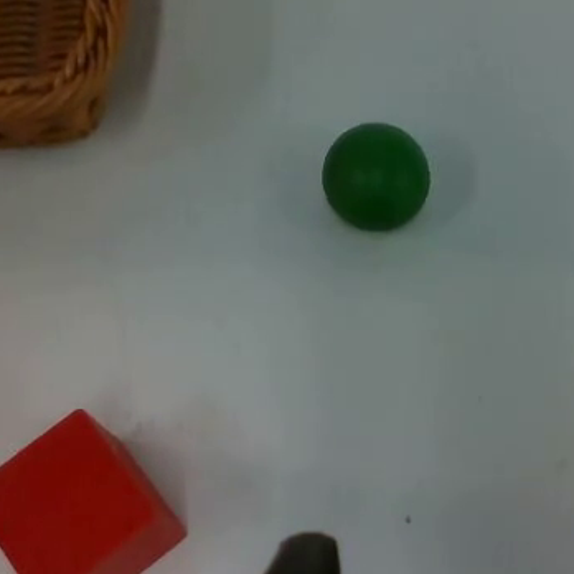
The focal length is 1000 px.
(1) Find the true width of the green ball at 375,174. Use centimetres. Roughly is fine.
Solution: Something like 4 cm.
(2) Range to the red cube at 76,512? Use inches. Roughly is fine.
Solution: It's 13 in away.
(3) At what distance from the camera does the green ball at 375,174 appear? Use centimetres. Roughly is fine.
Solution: Looks like 39 cm.
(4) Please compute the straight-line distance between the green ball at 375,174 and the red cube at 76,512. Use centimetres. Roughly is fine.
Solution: The distance is about 17 cm.
